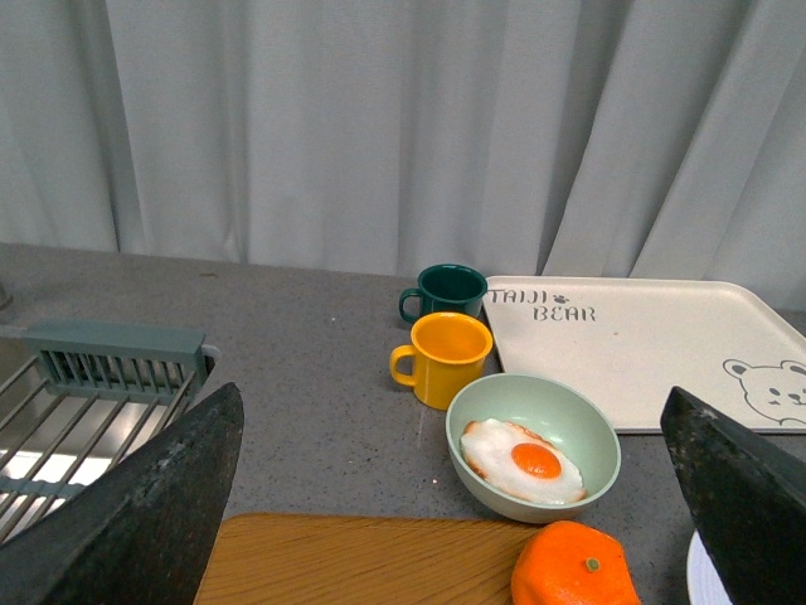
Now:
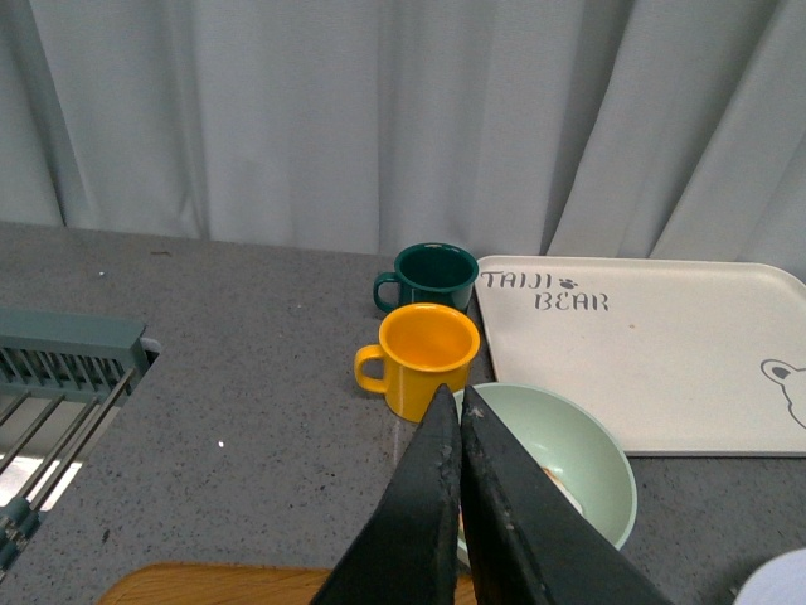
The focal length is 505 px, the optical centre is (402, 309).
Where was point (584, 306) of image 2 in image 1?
[575, 318]
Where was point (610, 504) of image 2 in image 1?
[599, 467]
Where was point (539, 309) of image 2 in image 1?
[537, 320]
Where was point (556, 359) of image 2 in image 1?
[553, 360]
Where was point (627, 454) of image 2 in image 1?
[616, 431]
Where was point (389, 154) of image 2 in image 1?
[408, 190]
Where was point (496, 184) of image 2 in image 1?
[499, 215]
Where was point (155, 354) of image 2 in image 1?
[212, 359]
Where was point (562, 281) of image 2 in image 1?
[555, 297]
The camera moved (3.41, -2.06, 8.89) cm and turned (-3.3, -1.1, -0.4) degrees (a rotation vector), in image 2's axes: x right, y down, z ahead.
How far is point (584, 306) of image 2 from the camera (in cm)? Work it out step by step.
Same point in image 1: (575, 318)
Lens distortion: small
With the camera's turn undone = (575, 318) rotated by (3.3, 1.1, 0.4) degrees = (586, 290)
Shift in y = 290 - 306 = -16 px
Pixels from centre = 290 - 309 = -19 px
Depth = (focal length · move down - pixels from centre · move ahead) / shift = (505 · (-2.06) - (-19) · 8.89) / (-16) = (-1040.3 - (-168.91)) / (-16) = -871.39 / (-16) = 54.5 cm
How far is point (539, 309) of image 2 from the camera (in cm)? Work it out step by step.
Same point in image 1: (537, 320)
Lens distortion: small
With the camera's turn undone = (537, 320) rotated by (3.3, 1.1, 0.4) degrees = (548, 292)
Shift in y = 292 - 309 = -17 px
Pixels from centre = 292 - 309 = -17 px
Depth = (focal length · move down - pixels from centre · move ahead) / shift = (505 · (-2.06) - (-17) · 8.89) / (-17) = (-1040.3 - (-151.13)) / (-17) = -889.17 / (-17) = 52.3 cm
